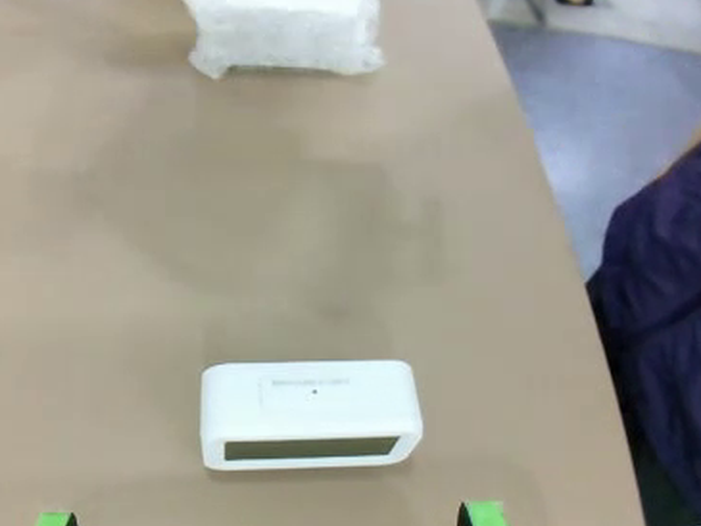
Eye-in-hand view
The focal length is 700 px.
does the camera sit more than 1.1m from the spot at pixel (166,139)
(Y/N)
N
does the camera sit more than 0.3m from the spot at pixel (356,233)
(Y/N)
Y
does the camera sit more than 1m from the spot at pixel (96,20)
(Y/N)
N
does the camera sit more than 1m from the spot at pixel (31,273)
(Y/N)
N
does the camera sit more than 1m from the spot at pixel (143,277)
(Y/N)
N
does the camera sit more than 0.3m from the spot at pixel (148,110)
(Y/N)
Y
